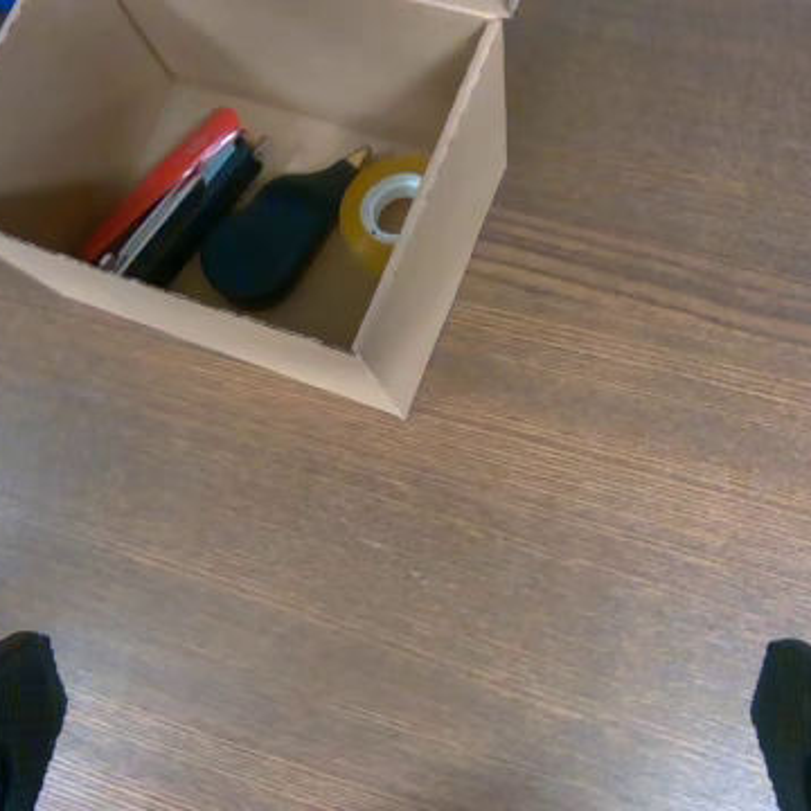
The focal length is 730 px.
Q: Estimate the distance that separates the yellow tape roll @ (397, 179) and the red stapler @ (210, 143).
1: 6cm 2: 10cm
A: 2
